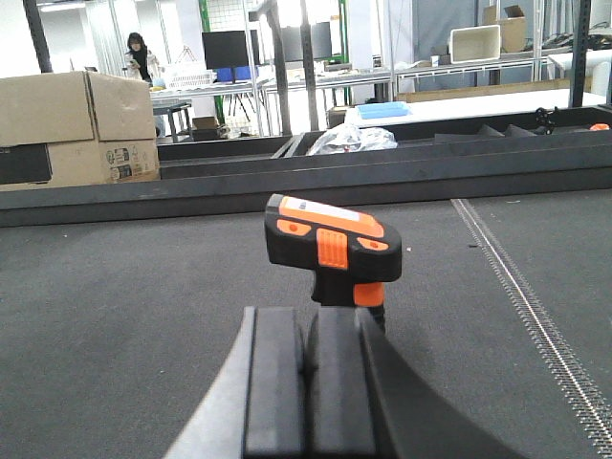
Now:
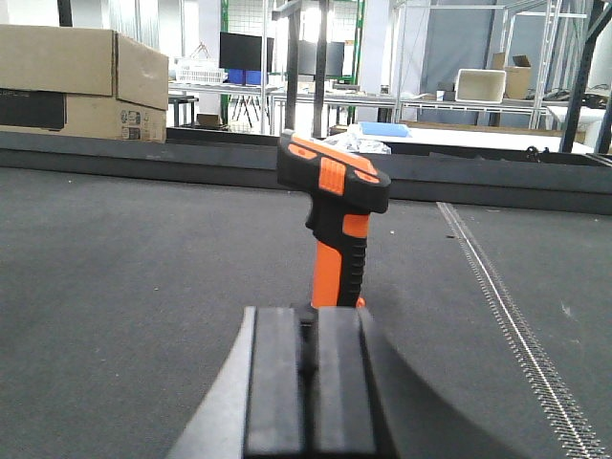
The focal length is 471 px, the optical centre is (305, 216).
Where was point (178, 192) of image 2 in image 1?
[177, 232]
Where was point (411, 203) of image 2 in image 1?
[424, 205]
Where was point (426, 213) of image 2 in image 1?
[442, 217]
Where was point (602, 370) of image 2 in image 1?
out of view
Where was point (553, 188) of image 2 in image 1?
[575, 168]
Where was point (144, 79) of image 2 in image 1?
[126, 113]
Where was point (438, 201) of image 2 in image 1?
[452, 198]
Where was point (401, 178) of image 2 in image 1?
[408, 180]
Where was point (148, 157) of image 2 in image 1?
[142, 197]
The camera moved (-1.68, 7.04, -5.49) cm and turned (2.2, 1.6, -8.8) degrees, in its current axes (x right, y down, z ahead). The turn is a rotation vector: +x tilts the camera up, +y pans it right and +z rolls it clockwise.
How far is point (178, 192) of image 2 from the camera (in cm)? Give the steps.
In image 1: (177, 232)
Lens distortion: small
Without the rotation = (177, 232) rotated by (-2.2, -1.6, 8.8) degrees = (160, 229)
Parallax in y = 229 - 192 = 37 px
Pixels from centre = 229 - 216 = 13 px
Depth = (focal length × move down - pixels from centre × move ahead) / parallax = (471 × 7.04 - 13 × (-5.49)) / 37 = (3315.84 - (-71.37)) / 37 = 3387.21 / 37 = 91.5 cm
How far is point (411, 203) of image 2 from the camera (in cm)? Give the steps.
In image 1: (424, 205)
Lens distortion: small
Without the rotation = (424, 205) rotated by (-2.2, -1.6, 8.8) degrees = (409, 240)
Parallax in y = 240 - 203 = 37 px
Pixels from centre = 240 - 216 = 24 px
Depth = (focal length × move down - pixels from centre × move ahead) / parallax = (471 × 7.04 - 24 × (-5.49)) / 37 = (3315.84 - (-131.76)) / 37 = 3447.6 / 37 = 93.2 cm
